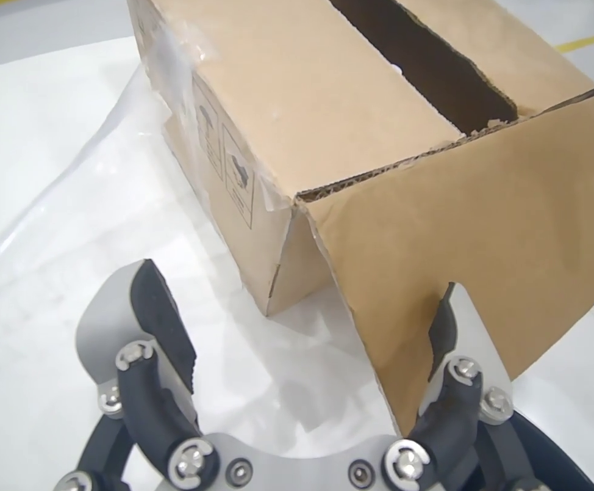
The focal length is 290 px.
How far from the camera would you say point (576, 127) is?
0.612ft

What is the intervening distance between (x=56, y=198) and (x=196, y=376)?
215mm

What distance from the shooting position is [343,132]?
0.139 metres

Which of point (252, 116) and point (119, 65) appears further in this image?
point (119, 65)

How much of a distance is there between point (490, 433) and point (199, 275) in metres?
0.236

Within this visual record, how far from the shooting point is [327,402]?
8.89 inches

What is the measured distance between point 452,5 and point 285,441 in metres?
0.376

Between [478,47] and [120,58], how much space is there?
0.412m

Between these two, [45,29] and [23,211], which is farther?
[45,29]

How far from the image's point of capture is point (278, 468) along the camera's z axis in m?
0.052

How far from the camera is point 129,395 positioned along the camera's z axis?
0.207ft

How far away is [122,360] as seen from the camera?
2.68 inches

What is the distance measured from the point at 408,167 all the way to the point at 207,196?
175 mm

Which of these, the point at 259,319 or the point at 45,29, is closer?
the point at 259,319

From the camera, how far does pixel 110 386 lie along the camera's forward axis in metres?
0.070

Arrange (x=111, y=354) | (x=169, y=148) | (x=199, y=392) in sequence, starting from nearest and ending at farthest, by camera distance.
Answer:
(x=111, y=354)
(x=199, y=392)
(x=169, y=148)

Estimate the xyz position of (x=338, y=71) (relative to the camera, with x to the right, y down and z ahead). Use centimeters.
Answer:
(2.2, -9.2, 16.0)

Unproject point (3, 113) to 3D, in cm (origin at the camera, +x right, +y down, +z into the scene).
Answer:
(-32.0, -14.5, 30.8)

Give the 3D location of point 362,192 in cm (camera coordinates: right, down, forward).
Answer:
(2.7, -2.1, 12.0)

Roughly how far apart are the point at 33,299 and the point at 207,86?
0.731 ft

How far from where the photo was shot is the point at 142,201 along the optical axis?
0.940 ft

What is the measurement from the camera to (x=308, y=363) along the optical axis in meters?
0.239

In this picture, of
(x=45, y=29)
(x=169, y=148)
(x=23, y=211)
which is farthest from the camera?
(x=45, y=29)
